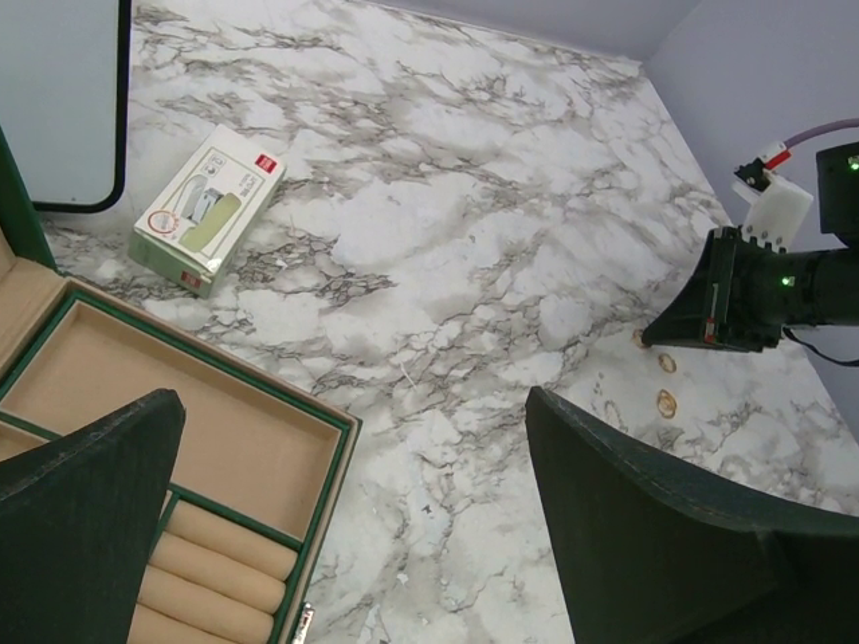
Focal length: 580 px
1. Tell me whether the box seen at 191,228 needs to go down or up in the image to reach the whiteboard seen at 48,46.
Up.
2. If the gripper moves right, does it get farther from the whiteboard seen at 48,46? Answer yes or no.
Yes.
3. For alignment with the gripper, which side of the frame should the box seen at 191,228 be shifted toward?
Right.
